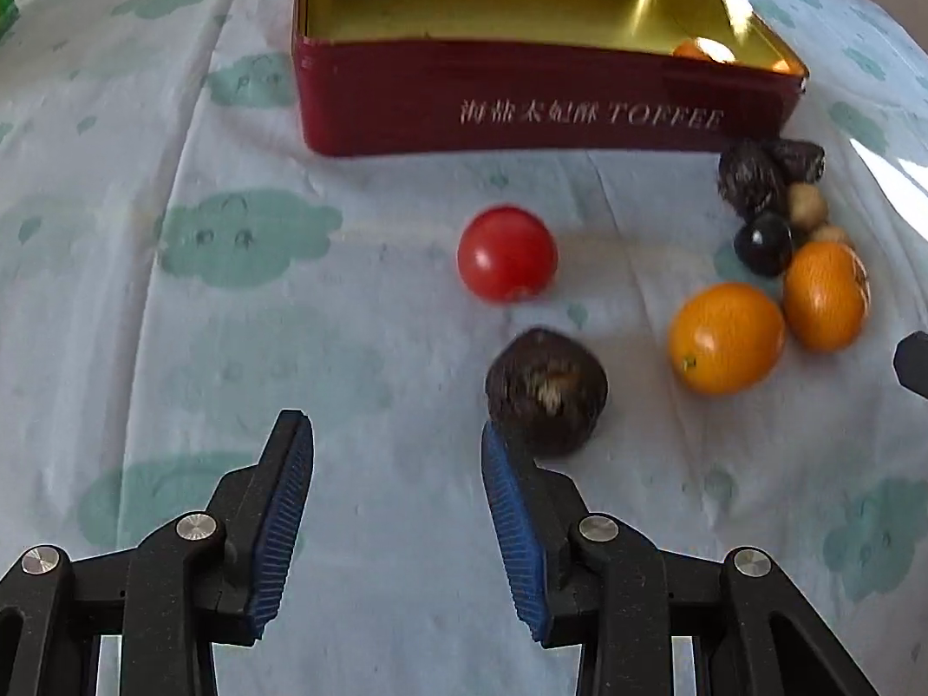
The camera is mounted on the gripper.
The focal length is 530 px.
Reading this photo left to right like a line of text, which comes first, the orange at (726,335) or the red tomato at (509,257)? Return JSON. -> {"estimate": "the red tomato"}
With image x growing to the right, if the target is the red tomato at (509,257) and the gripper is at the orange at (726,335), is the error (target x minus gripper x) negative or positive? Return JSON. -> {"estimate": "negative"}
If the robot must leave behind whichever item appears nearer the bottom of the photo, which of the red tomato at (509,257) or the wrinkled dark fruit at (547,390) does it take? Return JSON. -> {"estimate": "the red tomato"}
